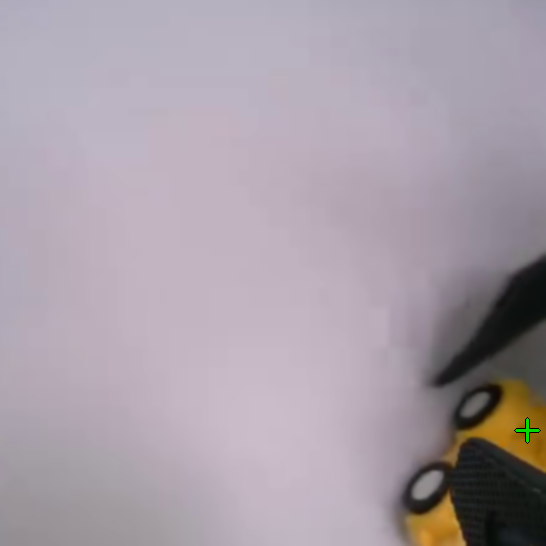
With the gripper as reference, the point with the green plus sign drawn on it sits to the right.
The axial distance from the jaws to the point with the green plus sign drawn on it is 10.0 centimeters.
